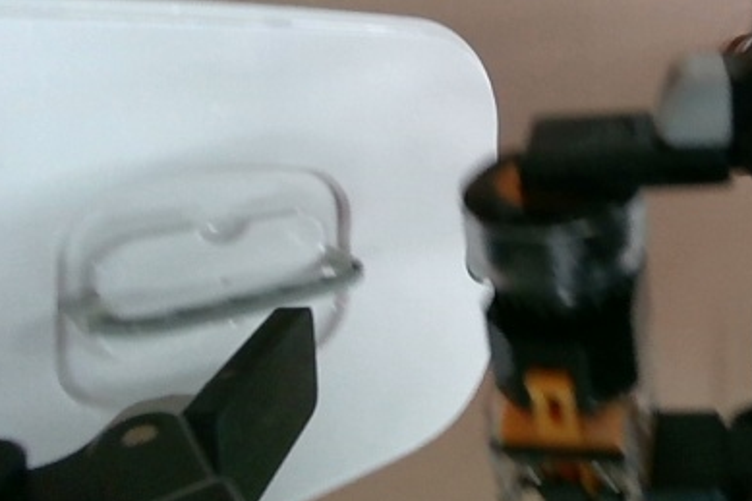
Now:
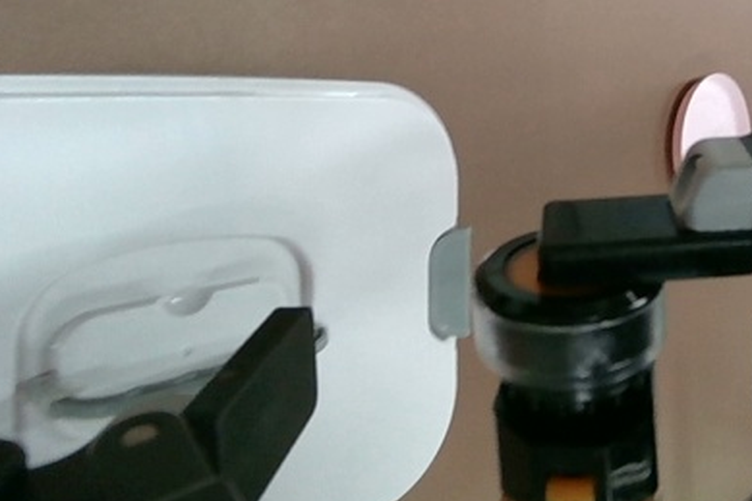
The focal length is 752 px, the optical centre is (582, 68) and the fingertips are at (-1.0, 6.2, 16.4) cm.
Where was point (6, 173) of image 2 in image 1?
[45, 92]
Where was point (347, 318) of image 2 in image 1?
[383, 254]
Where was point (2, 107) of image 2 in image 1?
[40, 26]
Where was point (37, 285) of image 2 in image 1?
[78, 206]
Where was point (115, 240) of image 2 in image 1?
[153, 165]
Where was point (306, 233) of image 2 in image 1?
[343, 167]
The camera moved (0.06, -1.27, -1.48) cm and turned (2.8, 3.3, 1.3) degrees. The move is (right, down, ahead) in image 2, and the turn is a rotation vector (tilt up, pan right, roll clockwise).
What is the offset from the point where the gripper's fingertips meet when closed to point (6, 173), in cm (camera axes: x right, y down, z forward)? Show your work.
In image 1: (45, 92)
Lens distortion: small
Without the rotation = (45, 92) rotated by (-2.8, -3.3, -1.3) degrees = (-24, 144)
Parallax in x = -24 - 6 = -30 px
Pixels from centre = -24 - 582 = -606 px
Depth = (focal length × move right - pixels from centre × move ahead) / parallax = (752 × 0.06 - (-606) × (-1.48)) / (-30) = (45.12 - 896.88) / (-30) = -851.76 / (-30) = 28.4 cm
Right of the camera ≈ -22.0 cm
Down from the camera ≈ 4.0 cm
Offset = (right, down, depth) - fingertips = (-22.0, 4.0, 28.4) - (-1.0, 6.2, 16.4) = (-21.0, -2.2, 12.0) cm
Would closing now pinch that exact spot? no
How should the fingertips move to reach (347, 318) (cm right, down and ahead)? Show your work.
In image 1: (383, 254)
Lens distortion: small
Without the rotation = (383, 254) rotated by (-2.8, -3.3, -1.3) degrees = (338, 302)
Parallax in y = 302 - 318 = -16 px
Pixels from centre = 302 - 68 = 234 px
Depth = (focal length × move down - pixels from centre × move ahead) / parallax = (752 × (-1.27) - 234 × (-1.48)) / (-16) = (-955.04 - (-346.32)) / (-16) = -608.72 / (-16) = 38.0 cm
Right of the camera ≈ -12.0 cm
Down from the camera ≈ 12.8 cm
Offset = (right, down, depth) - fingertips = (-12.0, 12.8, 38.0) - (-1.0, 6.2, 16.4) = (-11.0, 6.6, 21.6) cm
Would closing now pinch that exact spot? no
